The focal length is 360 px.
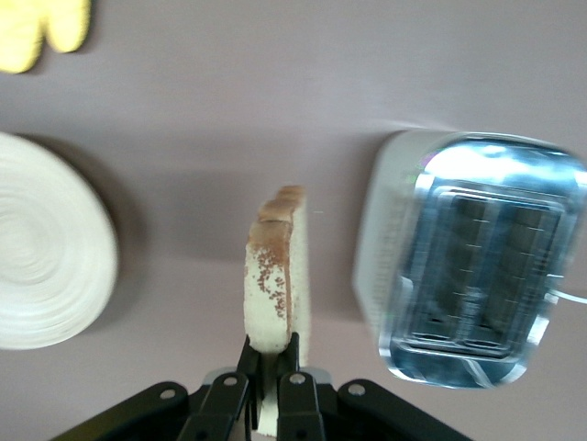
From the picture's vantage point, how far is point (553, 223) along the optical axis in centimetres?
31.2

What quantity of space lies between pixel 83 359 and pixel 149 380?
0.109 m

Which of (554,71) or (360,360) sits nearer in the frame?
(554,71)

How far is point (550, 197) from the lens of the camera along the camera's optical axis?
0.986ft

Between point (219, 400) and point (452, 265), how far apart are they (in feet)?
0.952

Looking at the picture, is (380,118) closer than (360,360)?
Yes

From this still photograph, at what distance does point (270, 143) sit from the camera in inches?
18.34

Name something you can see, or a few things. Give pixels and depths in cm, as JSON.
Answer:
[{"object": "toast", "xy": [274, 280], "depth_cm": 13.8}]

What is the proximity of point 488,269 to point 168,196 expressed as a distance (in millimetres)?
401

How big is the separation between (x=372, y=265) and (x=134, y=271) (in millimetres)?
340

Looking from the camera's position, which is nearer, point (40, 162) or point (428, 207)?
point (428, 207)

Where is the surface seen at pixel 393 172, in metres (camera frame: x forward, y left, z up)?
(0.388, -0.106, 0.054)

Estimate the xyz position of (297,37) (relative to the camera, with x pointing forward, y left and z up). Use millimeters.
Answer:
(433, -2, 226)

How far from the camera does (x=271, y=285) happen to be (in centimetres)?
13.8

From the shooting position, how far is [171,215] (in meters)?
0.492

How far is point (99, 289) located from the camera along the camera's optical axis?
1.594ft

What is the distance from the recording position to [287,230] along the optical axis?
0.509 feet

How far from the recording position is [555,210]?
12.05 inches
